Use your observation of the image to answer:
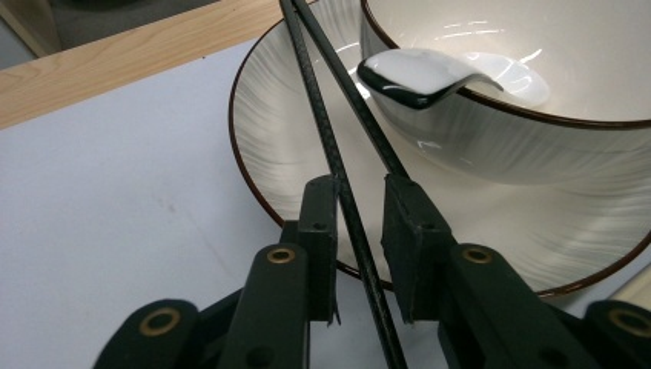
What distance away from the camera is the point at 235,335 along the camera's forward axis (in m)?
0.050

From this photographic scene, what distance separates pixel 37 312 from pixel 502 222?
0.614 ft

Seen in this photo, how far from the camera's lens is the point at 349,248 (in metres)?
0.098

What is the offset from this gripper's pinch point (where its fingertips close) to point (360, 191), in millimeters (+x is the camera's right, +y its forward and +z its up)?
(5, 33, 3)

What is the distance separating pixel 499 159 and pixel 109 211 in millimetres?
161

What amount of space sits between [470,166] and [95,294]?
14.9cm

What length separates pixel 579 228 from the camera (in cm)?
12.1

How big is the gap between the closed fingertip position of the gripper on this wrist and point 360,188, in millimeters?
35

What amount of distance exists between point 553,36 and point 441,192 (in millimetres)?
82

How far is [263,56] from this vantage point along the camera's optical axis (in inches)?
6.42

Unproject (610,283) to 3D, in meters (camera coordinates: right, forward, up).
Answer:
(0.107, 0.123, -0.037)

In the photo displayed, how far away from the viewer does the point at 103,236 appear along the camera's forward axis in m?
0.145

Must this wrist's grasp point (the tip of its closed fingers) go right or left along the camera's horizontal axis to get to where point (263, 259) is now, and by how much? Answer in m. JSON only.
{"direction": "left", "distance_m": 0.023}

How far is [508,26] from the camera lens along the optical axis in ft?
0.489

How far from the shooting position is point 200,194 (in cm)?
15.5

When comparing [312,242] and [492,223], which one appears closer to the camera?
[312,242]

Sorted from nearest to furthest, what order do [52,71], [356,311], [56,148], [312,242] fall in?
[312,242] < [356,311] < [56,148] < [52,71]

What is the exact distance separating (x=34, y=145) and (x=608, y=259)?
257mm

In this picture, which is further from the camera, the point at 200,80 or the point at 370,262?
the point at 200,80

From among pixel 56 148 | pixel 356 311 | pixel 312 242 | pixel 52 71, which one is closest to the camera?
pixel 312 242

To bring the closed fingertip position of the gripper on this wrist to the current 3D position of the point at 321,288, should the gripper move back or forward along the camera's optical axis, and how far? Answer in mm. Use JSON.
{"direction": "back", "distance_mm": 37}

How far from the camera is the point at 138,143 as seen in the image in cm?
17.3

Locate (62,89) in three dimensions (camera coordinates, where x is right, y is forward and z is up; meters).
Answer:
(-0.180, 0.226, 0.064)

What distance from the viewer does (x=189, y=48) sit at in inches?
9.68

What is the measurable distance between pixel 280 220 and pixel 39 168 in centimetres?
14.8

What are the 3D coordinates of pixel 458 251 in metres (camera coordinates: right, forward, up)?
(0.029, 0.071, -0.014)
